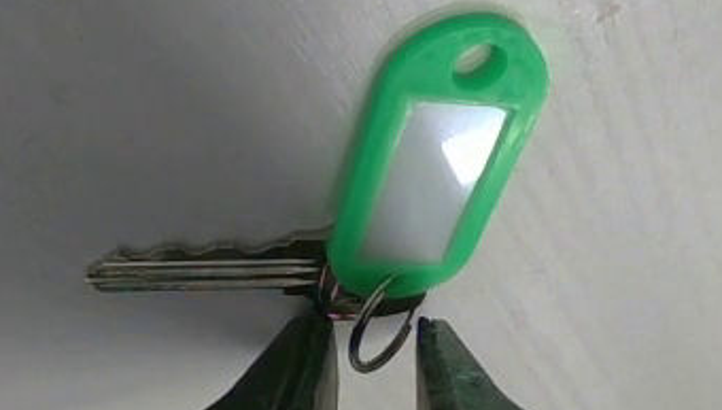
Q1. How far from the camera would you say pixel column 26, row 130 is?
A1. The camera sees pixel column 26, row 130 at a depth of 10.4 centimeters.

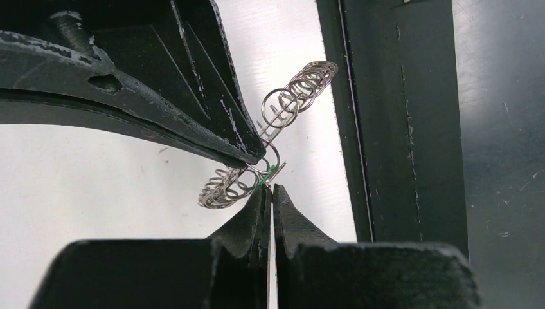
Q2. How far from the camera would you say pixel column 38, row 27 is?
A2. The camera sees pixel column 38, row 27 at a depth of 8.1 centimeters.

